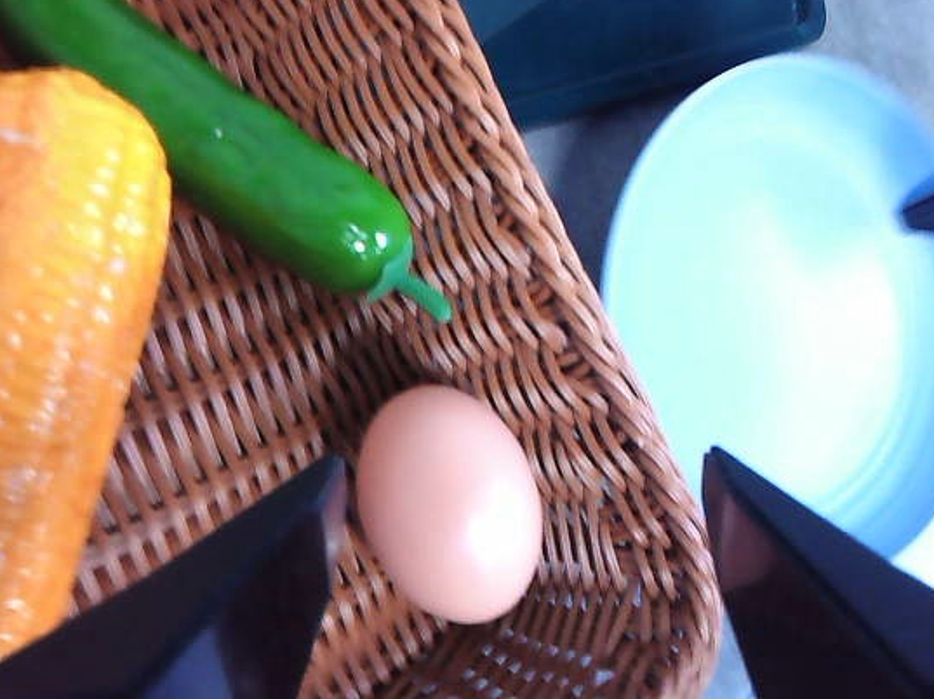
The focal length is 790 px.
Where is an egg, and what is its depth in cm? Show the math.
Pixel: (446, 489)
Opposite edges: (410, 389), (487, 620)
Apparent span = sqrt((487 - 410)^2 + (620 - 389)^2) = 243 px
Real span: about 6.0 cm
Distance from the camera = focal length * real span / apparent span = 790 * 6.0 / 243 = 19.5 cm
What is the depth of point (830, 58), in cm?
41.2
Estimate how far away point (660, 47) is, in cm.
33.6
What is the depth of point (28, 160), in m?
0.150
